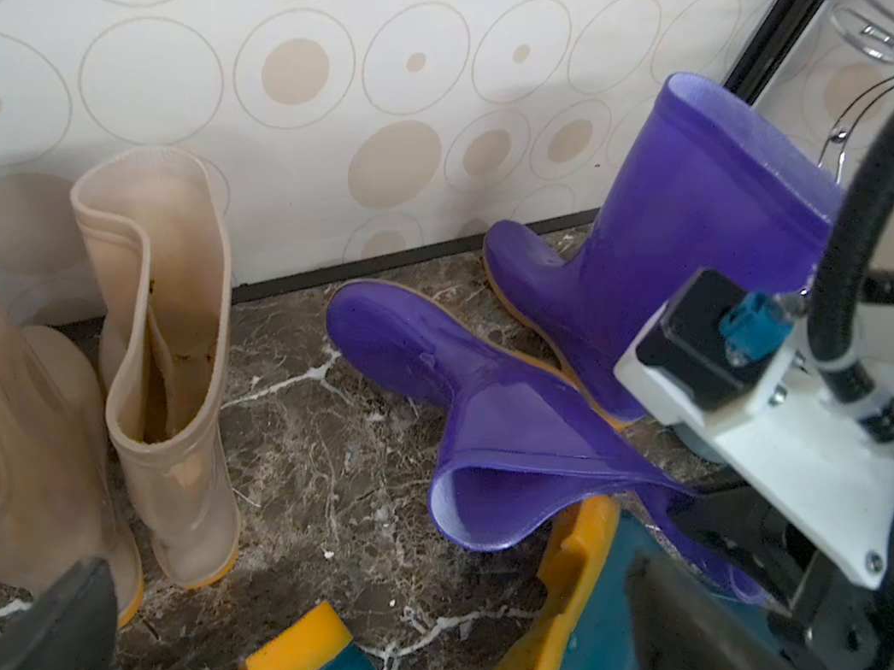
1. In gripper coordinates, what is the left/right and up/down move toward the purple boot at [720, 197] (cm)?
Move 23.3 cm right and 4.8 cm down.
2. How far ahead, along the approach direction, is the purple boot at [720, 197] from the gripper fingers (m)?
0.295 m more.
